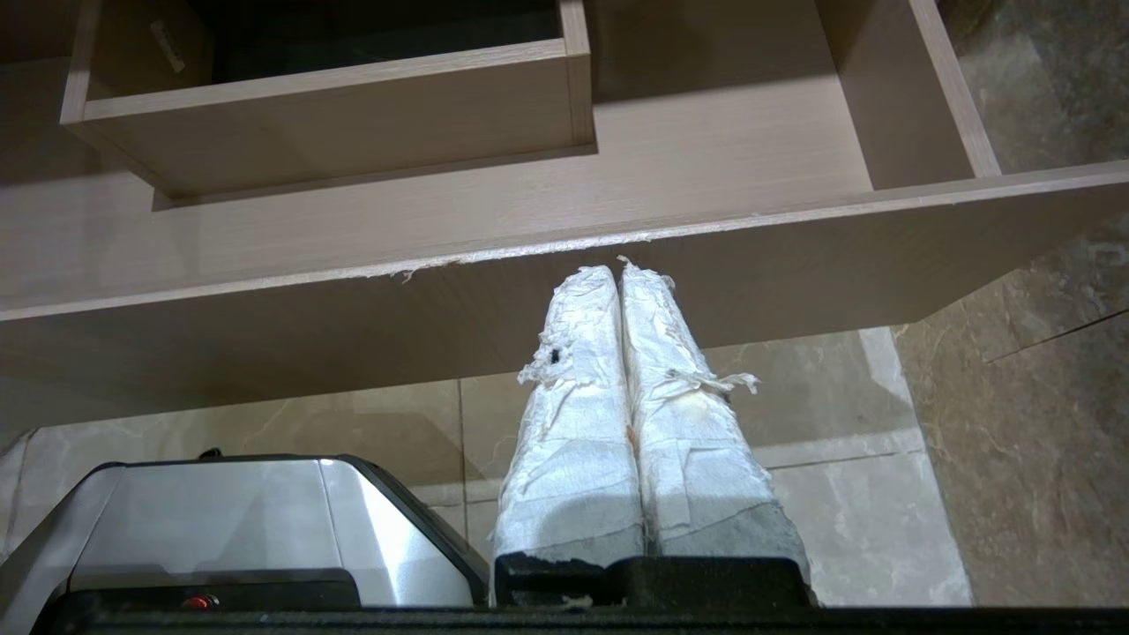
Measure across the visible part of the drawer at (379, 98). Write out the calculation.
True size ≈ 42.0 cm
Opposite edges: (65, 98), (590, 98)
Size in the image = 590 - 65 = 525 px
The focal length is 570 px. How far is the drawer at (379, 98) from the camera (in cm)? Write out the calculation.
Distance = focal length × true size / size in the image = 570 × 42.0 / 525 = 45.6 cm
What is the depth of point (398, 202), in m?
0.533
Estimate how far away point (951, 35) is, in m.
0.548
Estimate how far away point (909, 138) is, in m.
0.444
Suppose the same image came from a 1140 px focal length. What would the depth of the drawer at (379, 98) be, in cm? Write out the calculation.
Distance = focal length × true size / size in the image = 1140 × 42.0 / 525 = 91.2 cm
